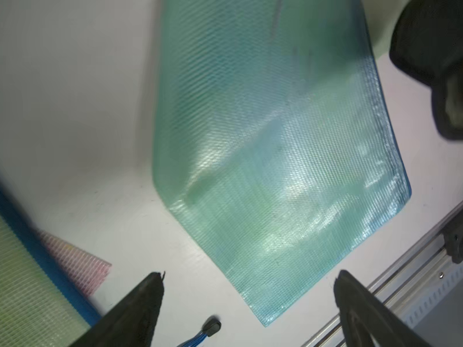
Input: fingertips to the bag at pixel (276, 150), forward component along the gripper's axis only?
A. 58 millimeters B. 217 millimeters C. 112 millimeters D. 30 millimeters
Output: C.
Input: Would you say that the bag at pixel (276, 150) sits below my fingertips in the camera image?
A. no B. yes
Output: A.
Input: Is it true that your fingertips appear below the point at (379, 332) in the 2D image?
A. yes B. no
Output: B.
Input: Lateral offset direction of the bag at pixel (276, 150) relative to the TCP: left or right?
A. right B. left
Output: A.
